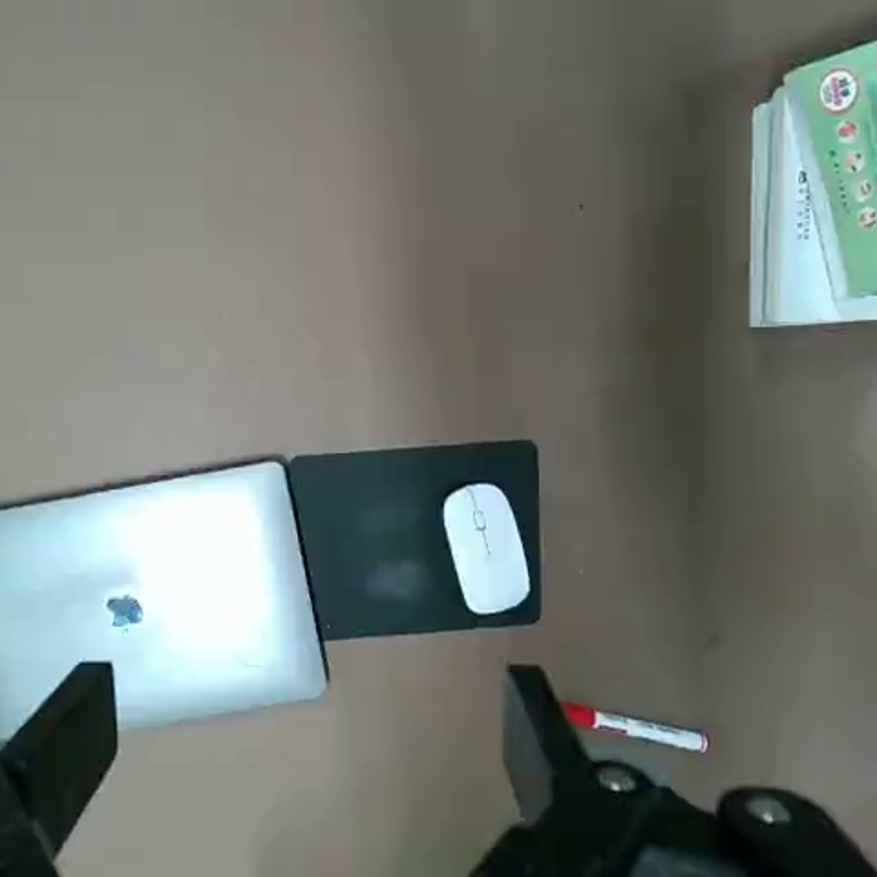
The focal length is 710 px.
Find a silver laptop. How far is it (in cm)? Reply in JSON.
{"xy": [172, 580], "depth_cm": 59.0}
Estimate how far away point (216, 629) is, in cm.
59.9
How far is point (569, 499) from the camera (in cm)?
60.1
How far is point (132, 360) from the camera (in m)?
0.57
